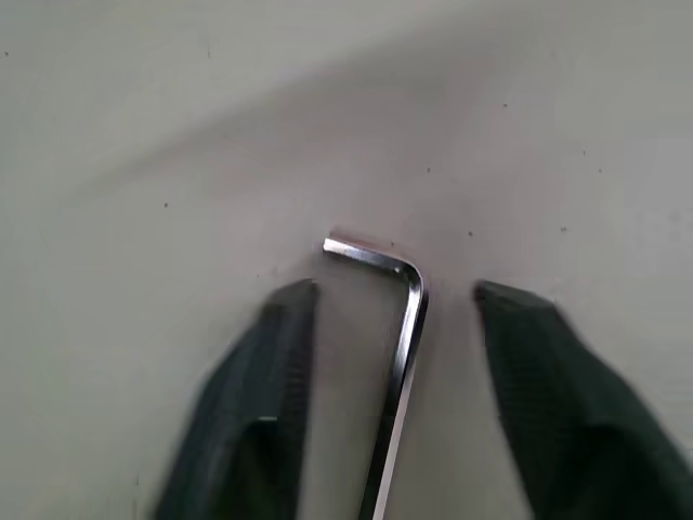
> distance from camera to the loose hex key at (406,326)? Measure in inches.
I'd say 4in.
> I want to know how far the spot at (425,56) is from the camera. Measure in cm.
The spot at (425,56) sits about 11cm away.
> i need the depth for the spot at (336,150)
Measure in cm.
About 11cm.
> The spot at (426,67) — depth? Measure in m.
0.11m, roughly.
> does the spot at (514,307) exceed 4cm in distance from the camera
yep
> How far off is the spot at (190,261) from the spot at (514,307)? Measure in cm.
They're about 7cm apart.
